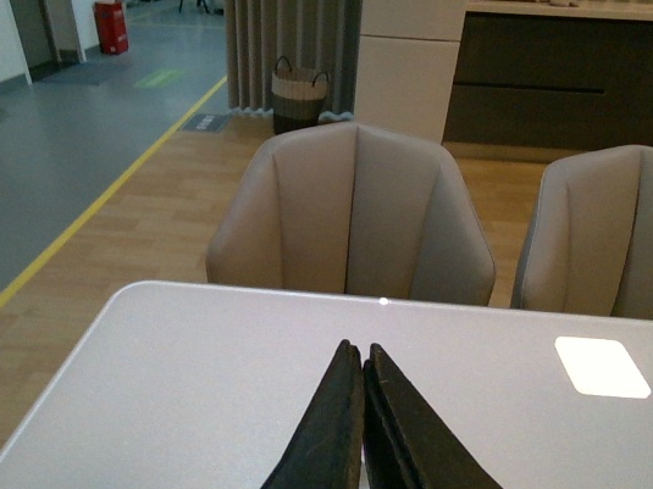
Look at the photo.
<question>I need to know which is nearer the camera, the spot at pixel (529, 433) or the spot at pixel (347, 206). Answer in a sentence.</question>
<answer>The spot at pixel (529, 433) and the spot at pixel (347, 206) differ in depth, and the closer of them is the spot at pixel (529, 433).</answer>
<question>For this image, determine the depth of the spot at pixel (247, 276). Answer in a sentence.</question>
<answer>Seen from the camera, the spot at pixel (247, 276) lies at a depth of 80.5 cm.</answer>
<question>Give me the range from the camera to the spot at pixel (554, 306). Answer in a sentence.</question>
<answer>The scene depth at the spot at pixel (554, 306) is 78.8 cm.</answer>
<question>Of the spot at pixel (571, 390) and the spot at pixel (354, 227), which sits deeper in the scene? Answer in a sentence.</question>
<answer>Between the spot at pixel (571, 390) and the spot at pixel (354, 227), the one lying at greater depth is the spot at pixel (354, 227).</answer>
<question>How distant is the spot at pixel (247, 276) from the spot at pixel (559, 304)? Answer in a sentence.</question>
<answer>The real-world distance between the spot at pixel (559, 304) and the spot at pixel (247, 276) is approximately 51.7 cm.</answer>
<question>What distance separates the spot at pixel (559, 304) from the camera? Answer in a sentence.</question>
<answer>The estimated depth of the spot at pixel (559, 304) from the camera is 80.4 cm.</answer>
